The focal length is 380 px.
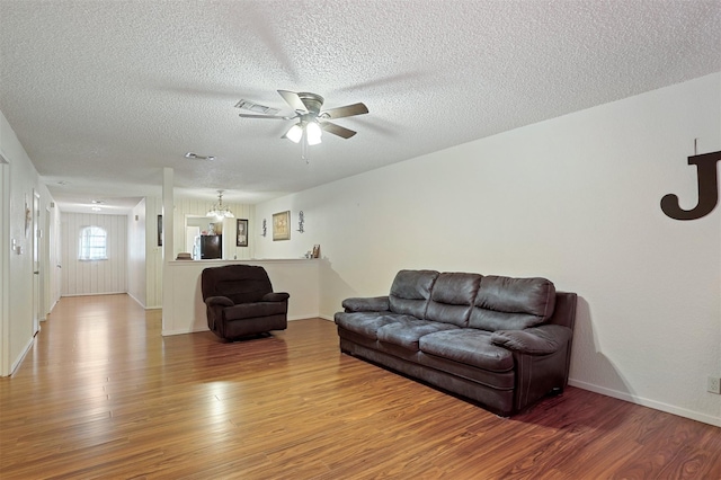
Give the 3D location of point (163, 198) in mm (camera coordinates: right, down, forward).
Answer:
(-2837, -593, 5453)

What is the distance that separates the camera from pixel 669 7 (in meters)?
1.89

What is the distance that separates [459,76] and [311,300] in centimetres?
494

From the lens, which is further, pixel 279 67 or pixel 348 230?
pixel 348 230

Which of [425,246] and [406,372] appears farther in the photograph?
[425,246]

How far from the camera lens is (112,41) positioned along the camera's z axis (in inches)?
85.0

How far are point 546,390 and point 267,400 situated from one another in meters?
2.18

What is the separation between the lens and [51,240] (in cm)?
774

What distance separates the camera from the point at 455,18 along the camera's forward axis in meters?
1.98

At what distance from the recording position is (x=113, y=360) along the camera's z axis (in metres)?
4.10

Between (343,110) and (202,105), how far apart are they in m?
1.28

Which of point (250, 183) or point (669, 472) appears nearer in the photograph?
point (669, 472)

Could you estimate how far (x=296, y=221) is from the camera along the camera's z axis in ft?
25.2

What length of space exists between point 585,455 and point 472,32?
250cm

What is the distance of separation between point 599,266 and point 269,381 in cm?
302

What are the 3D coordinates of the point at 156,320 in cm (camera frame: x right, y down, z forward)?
(-352, 139, 650)

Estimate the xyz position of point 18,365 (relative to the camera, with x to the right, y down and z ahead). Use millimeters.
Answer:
(-3474, 1276, 3840)

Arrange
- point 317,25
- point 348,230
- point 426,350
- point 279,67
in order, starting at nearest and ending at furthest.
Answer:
point 317,25, point 279,67, point 426,350, point 348,230

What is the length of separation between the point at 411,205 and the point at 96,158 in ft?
13.4

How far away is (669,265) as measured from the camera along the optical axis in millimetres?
2789

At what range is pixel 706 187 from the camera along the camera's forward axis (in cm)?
263

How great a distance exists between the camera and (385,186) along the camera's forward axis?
5.42m

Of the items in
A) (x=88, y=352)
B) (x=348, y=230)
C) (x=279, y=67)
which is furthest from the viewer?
(x=348, y=230)
